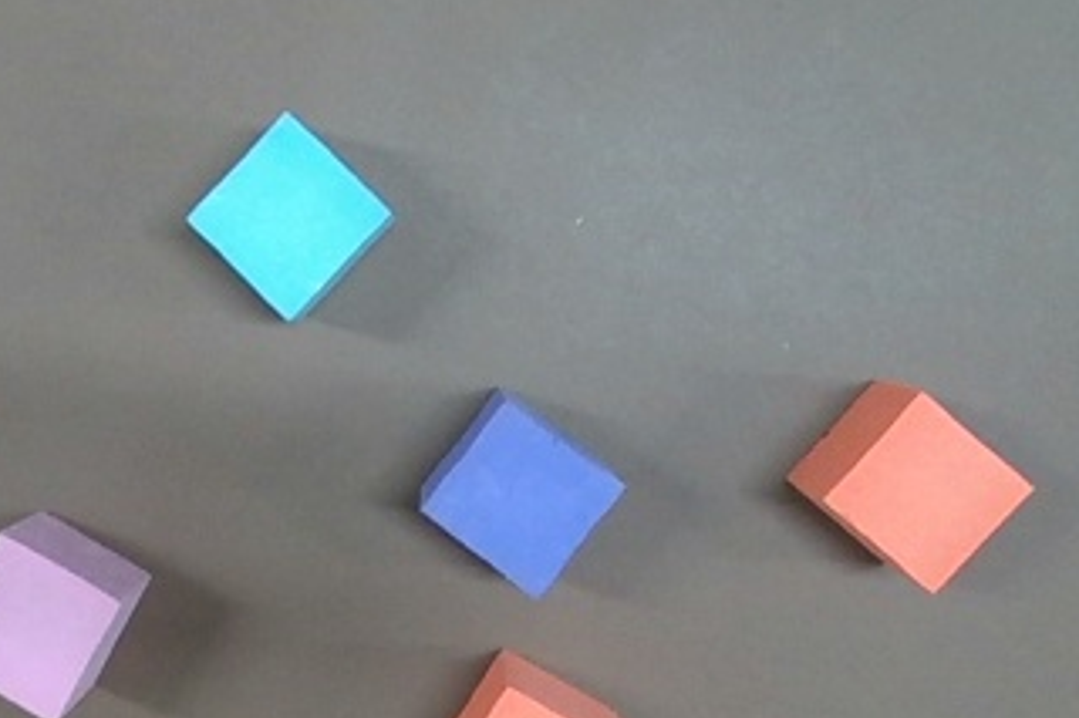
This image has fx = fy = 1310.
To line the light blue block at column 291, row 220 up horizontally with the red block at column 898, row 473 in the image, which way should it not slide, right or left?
Left

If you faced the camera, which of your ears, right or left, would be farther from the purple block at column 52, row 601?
Left

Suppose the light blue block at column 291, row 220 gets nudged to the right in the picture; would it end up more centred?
Yes

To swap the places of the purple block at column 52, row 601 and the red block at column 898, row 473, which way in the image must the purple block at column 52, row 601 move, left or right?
Right

